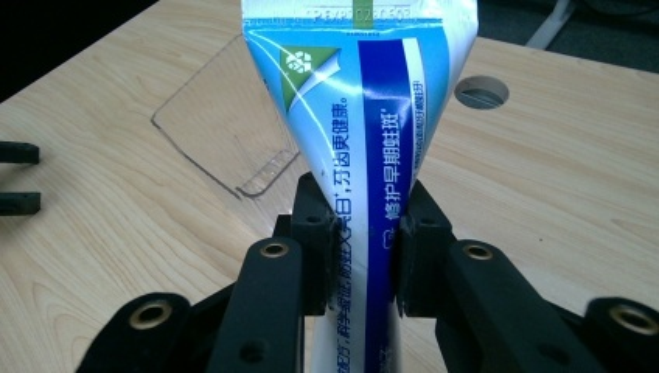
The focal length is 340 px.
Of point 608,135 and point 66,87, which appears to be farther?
point 66,87

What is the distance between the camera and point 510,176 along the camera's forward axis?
10.55 inches

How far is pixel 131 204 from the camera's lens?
1.045 ft

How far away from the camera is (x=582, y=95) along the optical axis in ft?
0.996

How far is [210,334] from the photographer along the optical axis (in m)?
0.065

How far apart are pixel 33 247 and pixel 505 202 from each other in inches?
16.21

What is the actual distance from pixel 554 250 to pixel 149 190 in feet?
1.123

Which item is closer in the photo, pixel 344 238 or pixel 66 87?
pixel 344 238

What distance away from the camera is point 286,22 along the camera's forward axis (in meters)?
0.078

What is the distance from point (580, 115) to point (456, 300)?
306 millimetres

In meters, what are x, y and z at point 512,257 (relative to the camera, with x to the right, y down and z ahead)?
(0.126, 0.049, 0.232)

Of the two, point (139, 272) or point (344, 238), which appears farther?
point (139, 272)

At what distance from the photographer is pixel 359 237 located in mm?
83

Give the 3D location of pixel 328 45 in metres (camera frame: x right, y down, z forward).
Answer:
(0.000, -0.032, 0.077)

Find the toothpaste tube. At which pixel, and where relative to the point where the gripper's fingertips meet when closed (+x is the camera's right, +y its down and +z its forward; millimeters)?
[358,117], offset (-2, -22, -35)

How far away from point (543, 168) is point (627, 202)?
0.187 ft

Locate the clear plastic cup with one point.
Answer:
(221,123)

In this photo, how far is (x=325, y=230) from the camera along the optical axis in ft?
0.248

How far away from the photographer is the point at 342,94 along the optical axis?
0.251ft
